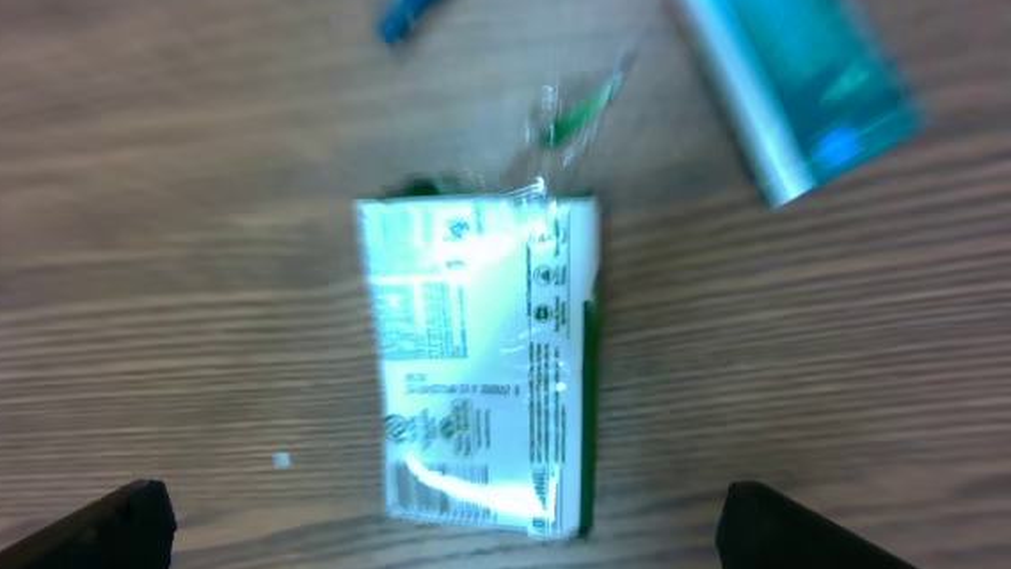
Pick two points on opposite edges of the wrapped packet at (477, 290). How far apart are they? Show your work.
Real span ≈ 5.8 cm
Endpoints: (367, 281), (595, 300)
Span in the image = √((595 - 367)² + (300 - 281)²) = 229 px
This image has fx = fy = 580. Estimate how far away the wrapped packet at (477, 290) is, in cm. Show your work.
Depth = focal length · real span / span in the image = 580 · 5.8 / 229 = 14.7 cm
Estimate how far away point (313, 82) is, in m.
0.17
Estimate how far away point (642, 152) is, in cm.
15.5
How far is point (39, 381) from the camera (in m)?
0.21
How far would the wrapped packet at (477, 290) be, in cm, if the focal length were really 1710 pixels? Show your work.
Depth = focal length · real span / span in the image = 1710 · 5.8 / 229 = 43.3 cm
